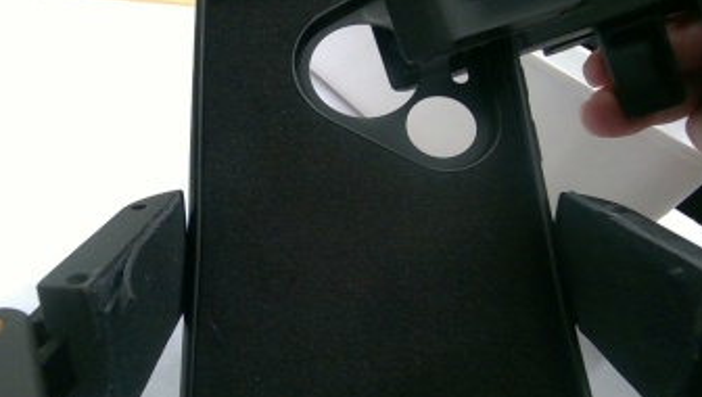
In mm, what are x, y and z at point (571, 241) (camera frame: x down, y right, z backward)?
(8, 42, -90)

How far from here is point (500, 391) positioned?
0.085 meters

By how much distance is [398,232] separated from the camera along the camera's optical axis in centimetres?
9.5

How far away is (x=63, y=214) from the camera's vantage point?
6.65 inches

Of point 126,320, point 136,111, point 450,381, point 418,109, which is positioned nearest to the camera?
point 126,320

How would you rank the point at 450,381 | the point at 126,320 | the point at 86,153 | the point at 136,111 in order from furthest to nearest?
the point at 136,111 > the point at 86,153 > the point at 450,381 > the point at 126,320

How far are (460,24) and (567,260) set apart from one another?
5.5cm

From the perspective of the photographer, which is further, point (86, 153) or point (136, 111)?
point (136, 111)

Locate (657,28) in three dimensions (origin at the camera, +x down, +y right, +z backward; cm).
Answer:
(-5.2, 9.3, -14.5)

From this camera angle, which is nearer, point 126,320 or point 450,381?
point 126,320

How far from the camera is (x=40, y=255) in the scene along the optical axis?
0.151 metres

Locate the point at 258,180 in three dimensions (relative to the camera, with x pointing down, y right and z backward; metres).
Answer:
(-0.004, -0.020, -0.098)

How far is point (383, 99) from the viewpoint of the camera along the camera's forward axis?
1.011ft

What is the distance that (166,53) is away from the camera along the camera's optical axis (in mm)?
301

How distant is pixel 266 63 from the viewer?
4.27 inches

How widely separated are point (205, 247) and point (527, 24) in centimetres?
8.8

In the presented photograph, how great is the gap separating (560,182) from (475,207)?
0.162 m

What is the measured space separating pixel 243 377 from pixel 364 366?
23 millimetres

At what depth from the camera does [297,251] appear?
3.63 inches

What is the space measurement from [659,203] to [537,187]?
0.159 meters

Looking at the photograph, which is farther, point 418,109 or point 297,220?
point 418,109

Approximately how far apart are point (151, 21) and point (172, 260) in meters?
0.309

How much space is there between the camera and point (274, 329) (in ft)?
0.282
